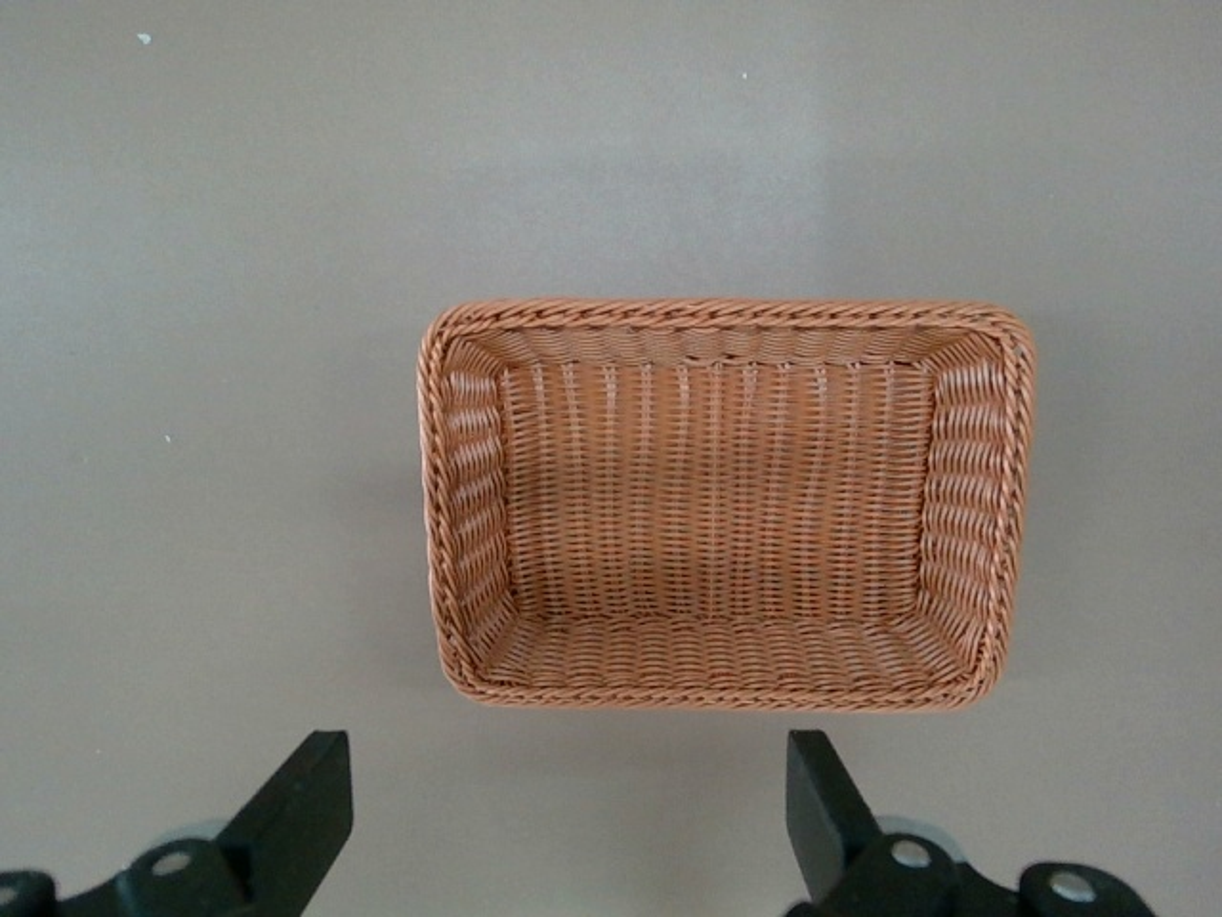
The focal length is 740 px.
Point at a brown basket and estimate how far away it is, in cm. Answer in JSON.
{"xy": [726, 314], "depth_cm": 40.4}
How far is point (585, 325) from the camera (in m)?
0.41
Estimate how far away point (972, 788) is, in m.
0.52
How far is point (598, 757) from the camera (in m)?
0.53
